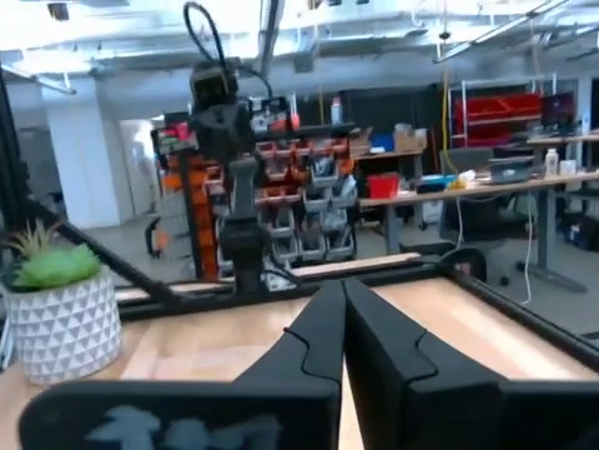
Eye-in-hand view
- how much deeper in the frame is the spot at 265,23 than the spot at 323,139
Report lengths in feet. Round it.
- 7 ft
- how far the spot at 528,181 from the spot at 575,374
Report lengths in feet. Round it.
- 8 ft
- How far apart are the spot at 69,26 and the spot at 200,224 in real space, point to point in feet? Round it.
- 11 ft
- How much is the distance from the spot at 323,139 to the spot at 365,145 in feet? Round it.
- 5 ft
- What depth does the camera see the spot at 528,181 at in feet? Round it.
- 9 ft
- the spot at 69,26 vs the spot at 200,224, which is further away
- the spot at 69,26
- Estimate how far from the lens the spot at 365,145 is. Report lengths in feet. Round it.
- 13 ft
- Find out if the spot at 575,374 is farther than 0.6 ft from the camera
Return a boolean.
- true
